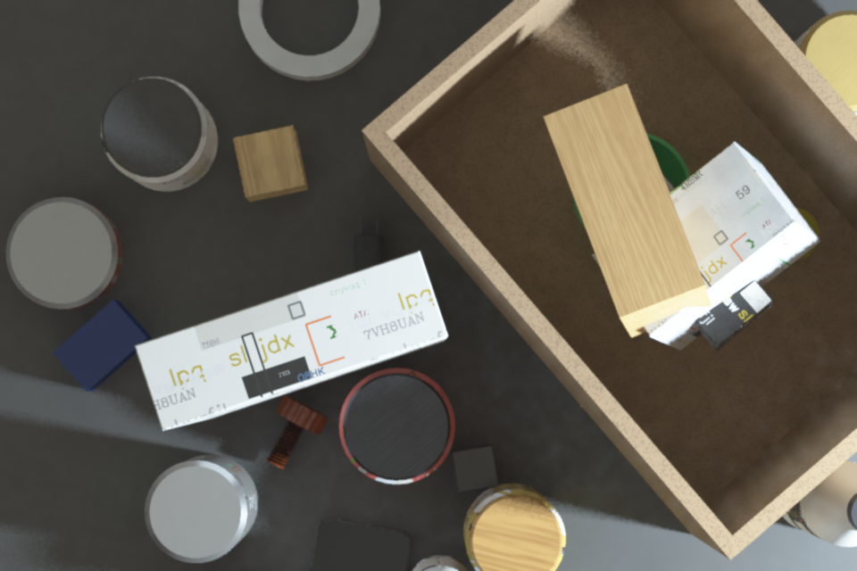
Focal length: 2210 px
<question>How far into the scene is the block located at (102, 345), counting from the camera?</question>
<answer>~1.67 m</answer>
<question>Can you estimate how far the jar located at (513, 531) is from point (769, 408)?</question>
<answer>~0.24 m</answer>
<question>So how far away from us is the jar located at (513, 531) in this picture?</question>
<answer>~1.59 m</answer>
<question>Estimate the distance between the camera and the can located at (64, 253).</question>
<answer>~1.67 m</answer>
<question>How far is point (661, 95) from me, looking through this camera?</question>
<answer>~1.71 m</answer>
